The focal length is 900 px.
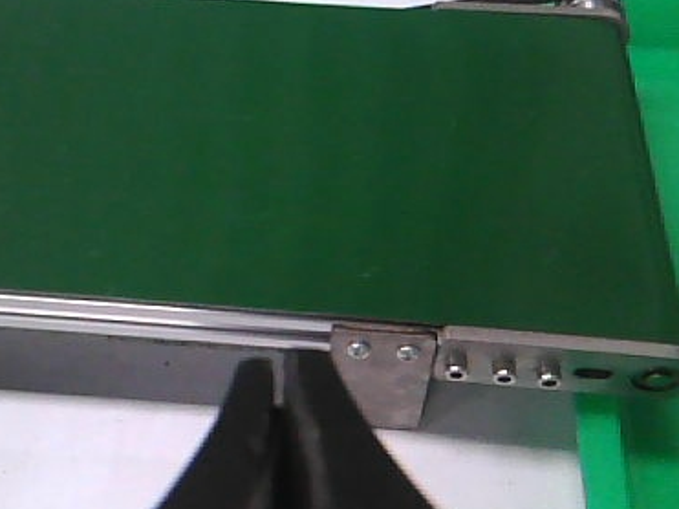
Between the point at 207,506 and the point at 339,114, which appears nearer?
the point at 207,506

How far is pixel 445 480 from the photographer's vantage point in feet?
1.09

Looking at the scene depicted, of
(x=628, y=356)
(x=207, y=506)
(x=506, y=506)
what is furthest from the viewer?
(x=506, y=506)

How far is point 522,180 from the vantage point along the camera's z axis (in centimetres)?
32.2

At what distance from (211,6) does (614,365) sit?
0.21 meters

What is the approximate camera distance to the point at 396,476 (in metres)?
0.09

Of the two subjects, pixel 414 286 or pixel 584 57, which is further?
pixel 584 57

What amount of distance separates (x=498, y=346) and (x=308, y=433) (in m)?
0.20

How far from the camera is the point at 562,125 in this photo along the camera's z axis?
0.34 metres

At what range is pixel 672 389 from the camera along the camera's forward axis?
0.30 m

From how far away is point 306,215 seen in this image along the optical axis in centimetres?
30.9

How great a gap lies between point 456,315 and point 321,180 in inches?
2.70

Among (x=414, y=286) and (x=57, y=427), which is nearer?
(x=414, y=286)

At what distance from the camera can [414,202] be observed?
1.031ft

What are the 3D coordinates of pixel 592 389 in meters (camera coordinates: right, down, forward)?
(0.081, 0.043, 0.302)

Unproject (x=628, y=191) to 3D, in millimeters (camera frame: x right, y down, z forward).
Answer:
(100, -22, 321)

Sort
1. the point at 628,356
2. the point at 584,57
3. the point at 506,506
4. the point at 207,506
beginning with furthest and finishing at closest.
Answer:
the point at 584,57 → the point at 506,506 → the point at 628,356 → the point at 207,506

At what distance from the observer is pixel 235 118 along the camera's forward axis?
1.088 ft

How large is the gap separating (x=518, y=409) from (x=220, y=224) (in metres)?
0.13

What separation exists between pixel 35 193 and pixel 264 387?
22.8cm

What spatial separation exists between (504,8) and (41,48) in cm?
19.0

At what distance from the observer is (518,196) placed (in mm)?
318

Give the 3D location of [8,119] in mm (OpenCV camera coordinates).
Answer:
(-122, -49, 324)
